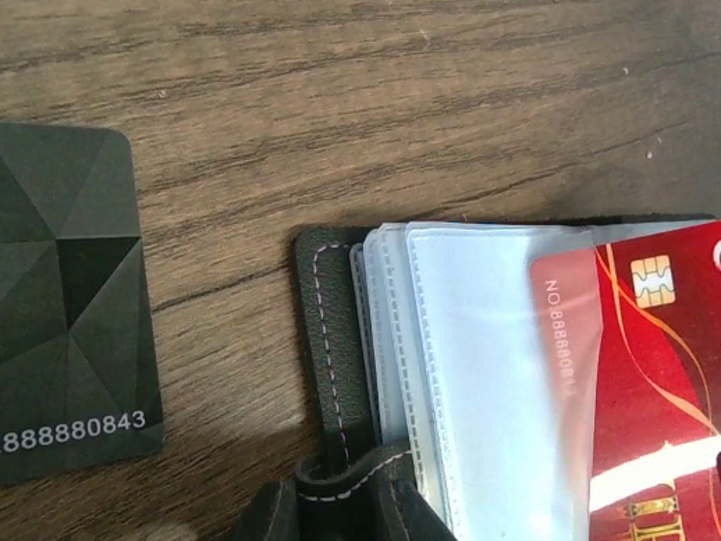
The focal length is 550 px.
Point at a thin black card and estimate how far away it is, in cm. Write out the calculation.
Location: (9, 310)
Endpoints: (23, 124), (23, 481)
Apparent span = 481 - 124 = 357 px
Real span ≈ 5.4 cm
Depth = focal length × real span / apparent span = 550 × 5.4 / 357 = 8.3 cm
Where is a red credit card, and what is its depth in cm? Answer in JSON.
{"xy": [663, 395], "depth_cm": 12.3}
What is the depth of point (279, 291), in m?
0.103
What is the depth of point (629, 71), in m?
0.171
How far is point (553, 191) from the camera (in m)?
0.146
